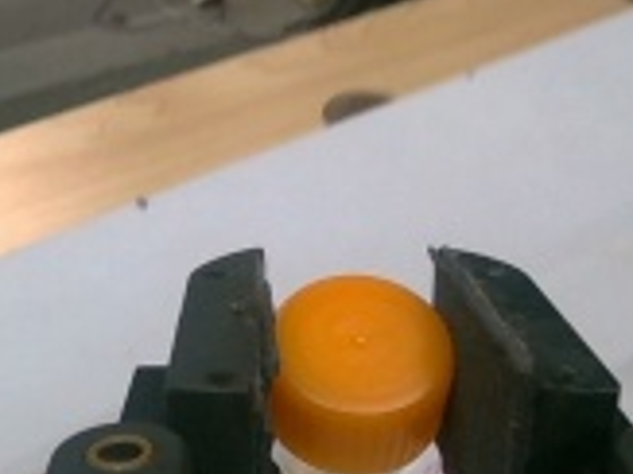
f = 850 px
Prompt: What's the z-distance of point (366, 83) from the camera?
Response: roughly 48.6 centimeters

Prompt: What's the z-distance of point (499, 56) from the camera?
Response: roughly 52.3 centimeters

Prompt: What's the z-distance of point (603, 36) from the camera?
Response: roughly 50.8 centimeters

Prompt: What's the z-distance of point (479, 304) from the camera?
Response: roughly 9.2 centimeters

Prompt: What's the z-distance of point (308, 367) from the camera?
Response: roughly 9.4 centimeters

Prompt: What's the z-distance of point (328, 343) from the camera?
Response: roughly 9.6 centimeters

